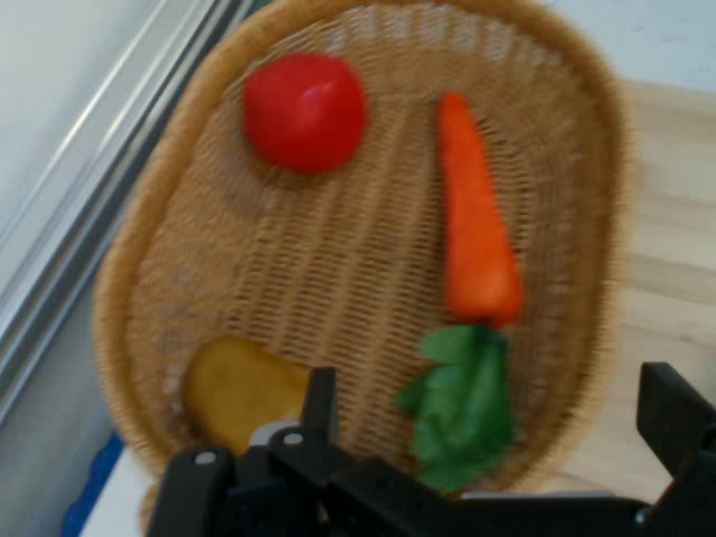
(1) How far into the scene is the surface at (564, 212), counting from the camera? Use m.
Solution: 0.408 m.
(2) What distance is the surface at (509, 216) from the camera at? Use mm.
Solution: 428 mm.
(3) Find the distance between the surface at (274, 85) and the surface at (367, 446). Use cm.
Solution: 21.9 cm.
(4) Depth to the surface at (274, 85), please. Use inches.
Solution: 16.1 in.
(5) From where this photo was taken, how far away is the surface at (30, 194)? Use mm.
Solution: 508 mm.
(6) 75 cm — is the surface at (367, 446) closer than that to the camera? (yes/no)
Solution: Yes.
